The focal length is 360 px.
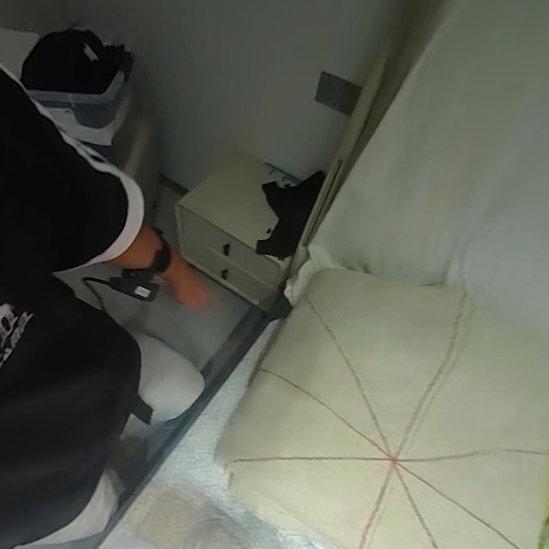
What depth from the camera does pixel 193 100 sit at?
138.8 centimetres

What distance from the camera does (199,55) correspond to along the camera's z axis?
1210 mm

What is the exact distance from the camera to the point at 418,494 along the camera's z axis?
2.358 feet

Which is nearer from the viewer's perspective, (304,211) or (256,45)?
(256,45)

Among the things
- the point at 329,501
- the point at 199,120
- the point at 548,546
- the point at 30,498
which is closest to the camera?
the point at 30,498

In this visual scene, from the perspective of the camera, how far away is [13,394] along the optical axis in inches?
10.60

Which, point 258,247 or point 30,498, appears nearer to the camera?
point 30,498

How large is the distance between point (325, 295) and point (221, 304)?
68.4 cm

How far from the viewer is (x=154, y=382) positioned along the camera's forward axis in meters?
0.65

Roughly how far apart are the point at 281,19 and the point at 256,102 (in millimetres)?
352

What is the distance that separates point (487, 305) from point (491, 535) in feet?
1.54

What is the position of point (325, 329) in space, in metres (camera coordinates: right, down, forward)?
(0.120, 0.135, 0.881)

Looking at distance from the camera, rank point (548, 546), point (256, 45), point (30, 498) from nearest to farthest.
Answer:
point (30, 498), point (548, 546), point (256, 45)

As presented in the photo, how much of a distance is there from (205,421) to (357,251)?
615 mm

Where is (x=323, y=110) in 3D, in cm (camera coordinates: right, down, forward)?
(15.0, -51.2, 119.9)

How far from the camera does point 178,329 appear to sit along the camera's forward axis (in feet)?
4.84

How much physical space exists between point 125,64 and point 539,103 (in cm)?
112.0

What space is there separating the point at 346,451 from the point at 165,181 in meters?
1.52

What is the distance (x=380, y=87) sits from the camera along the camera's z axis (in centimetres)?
99.7

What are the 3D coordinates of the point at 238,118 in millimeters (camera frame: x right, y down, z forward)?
(-135, -565, 1364)

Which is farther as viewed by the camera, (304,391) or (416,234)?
(416,234)

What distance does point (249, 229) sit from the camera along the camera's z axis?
4.160 feet

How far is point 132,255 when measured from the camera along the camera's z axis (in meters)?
0.51
